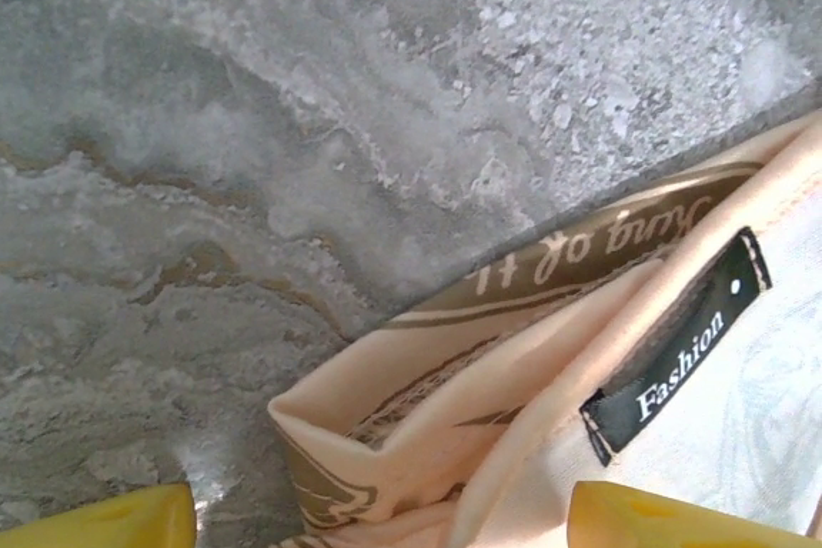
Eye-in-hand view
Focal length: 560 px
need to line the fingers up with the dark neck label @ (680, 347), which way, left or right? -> right
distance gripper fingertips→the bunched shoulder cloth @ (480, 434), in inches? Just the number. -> 0.8
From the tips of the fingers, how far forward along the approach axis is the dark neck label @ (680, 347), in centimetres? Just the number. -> 1.9
